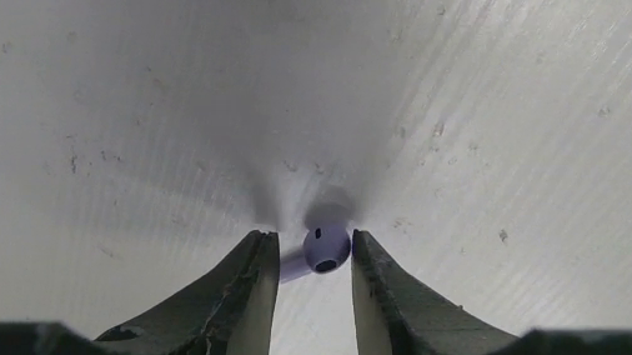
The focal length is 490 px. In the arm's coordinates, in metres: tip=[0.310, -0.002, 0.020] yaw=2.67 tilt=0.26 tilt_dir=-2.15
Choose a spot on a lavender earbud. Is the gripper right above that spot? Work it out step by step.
Lavender earbud: at (326, 245)
Where the gripper would land: (311, 238)
Offset right in the picture: about 0.004 m
Offset up in the picture: about -0.002 m
Picture right, in the arm's axes = (cos(yaw), sin(yaw)) = (cos(2.67), sin(2.67)) = (-0.891, 0.454)
Picture up, in the arm's axes = (-sin(yaw), cos(yaw)) = (-0.454, -0.891)
Move = offset right * picture right + offset up * picture up = 0.004 * (-0.891, 0.454) + (-0.002) * (-0.454, -0.891) = (-0.003, 0.004) m
Goal = tip + move = (0.310, -0.002) + (-0.003, 0.004) = (0.307, 0.002) m
Length of the move = sqrt((-0.003)^2 + 0.004^2) = 0.005 m
Lined up (within 0.02 m)? 0.005 < 0.02, so yes
